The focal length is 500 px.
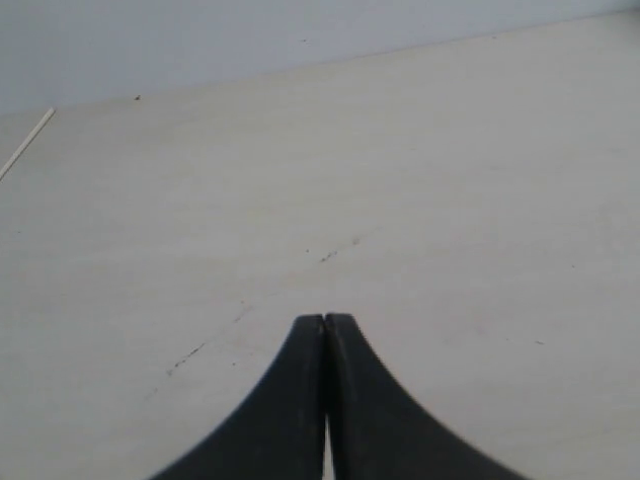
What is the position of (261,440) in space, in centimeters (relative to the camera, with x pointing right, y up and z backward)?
(-0.8, -2.7, -6.9)

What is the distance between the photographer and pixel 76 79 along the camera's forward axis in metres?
0.643

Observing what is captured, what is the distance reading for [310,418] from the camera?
0.075m

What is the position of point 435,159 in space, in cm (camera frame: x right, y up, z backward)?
(10.3, 7.2, -44.3)

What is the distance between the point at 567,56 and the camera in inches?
21.41

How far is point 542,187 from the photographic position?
391mm

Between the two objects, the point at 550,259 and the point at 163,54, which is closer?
the point at 550,259

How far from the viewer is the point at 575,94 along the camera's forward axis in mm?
483

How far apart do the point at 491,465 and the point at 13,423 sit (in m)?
0.334

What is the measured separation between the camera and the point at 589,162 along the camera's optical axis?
405mm

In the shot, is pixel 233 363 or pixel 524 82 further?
pixel 524 82

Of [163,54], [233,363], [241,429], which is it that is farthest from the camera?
[163,54]

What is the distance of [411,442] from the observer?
0.225 feet

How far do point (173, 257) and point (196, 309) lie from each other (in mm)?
65

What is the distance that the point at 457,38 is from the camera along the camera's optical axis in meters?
0.620

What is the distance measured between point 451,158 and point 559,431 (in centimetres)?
25.0

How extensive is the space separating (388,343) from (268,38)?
1.471ft

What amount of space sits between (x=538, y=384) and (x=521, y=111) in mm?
295

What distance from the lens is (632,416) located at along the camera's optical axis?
25.4 cm

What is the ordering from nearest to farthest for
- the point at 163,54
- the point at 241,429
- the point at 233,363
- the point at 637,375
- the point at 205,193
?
the point at 241,429 → the point at 637,375 → the point at 233,363 → the point at 205,193 → the point at 163,54

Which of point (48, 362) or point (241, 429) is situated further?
point (48, 362)

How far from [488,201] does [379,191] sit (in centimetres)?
8.8

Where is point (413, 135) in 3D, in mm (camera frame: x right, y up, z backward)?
(90, 101, -478)
